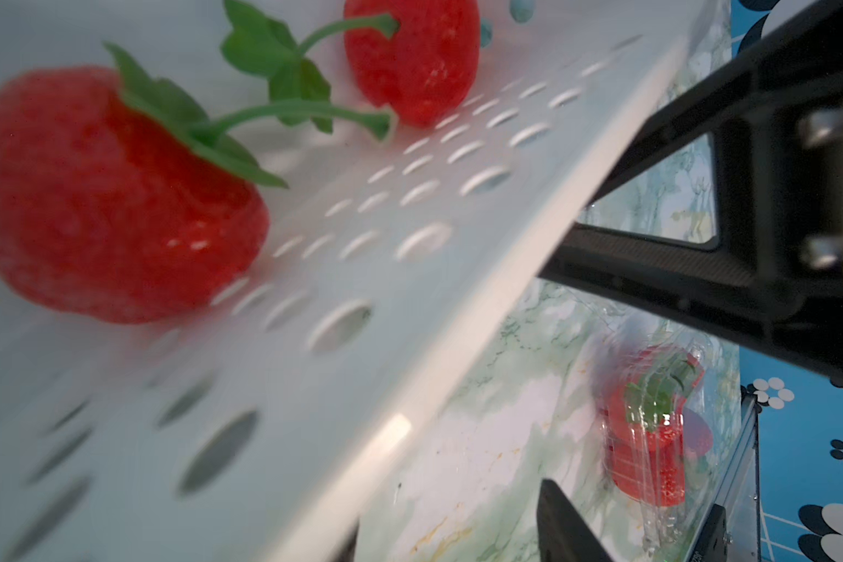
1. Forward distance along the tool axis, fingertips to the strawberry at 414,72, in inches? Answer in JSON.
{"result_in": 2.1}
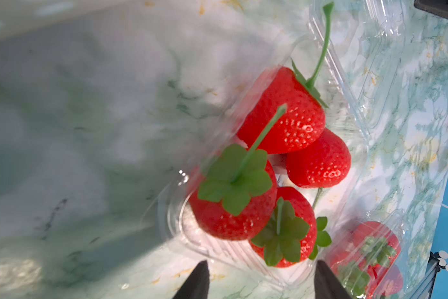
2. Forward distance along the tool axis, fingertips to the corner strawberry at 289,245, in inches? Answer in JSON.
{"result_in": 0.7}
